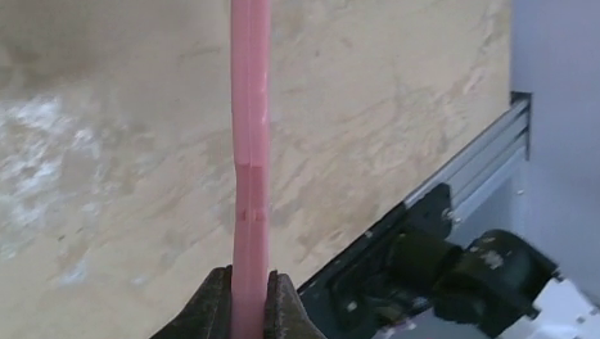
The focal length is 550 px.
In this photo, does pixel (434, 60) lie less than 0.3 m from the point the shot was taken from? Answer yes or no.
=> no
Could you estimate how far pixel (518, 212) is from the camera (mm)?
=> 804 mm, roughly.
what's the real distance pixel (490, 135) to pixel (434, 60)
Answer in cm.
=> approx 16.8 cm
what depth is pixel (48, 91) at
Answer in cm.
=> That's 29.7 cm.
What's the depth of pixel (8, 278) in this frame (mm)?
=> Roughly 305 mm.
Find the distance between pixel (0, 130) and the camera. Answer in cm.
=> It's roughly 28.4 cm from the lens.
